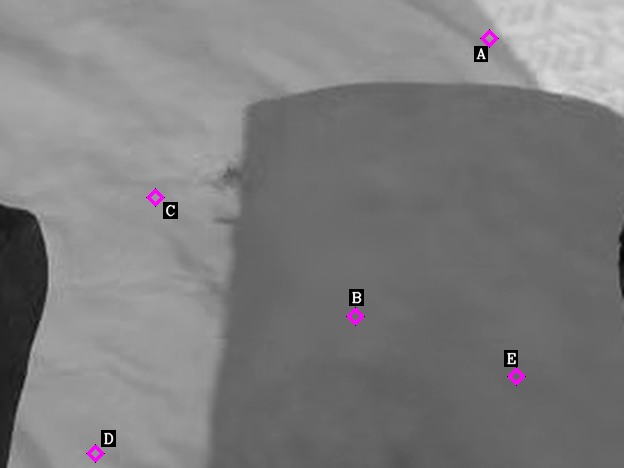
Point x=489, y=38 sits 72.4 cm from the camera.
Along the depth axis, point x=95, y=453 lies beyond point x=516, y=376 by 10.1 cm.
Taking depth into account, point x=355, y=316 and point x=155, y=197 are 23.7 cm apart.
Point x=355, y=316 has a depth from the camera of 36.7 cm.
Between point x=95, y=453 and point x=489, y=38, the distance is 45.4 cm.
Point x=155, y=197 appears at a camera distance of 56.8 cm.
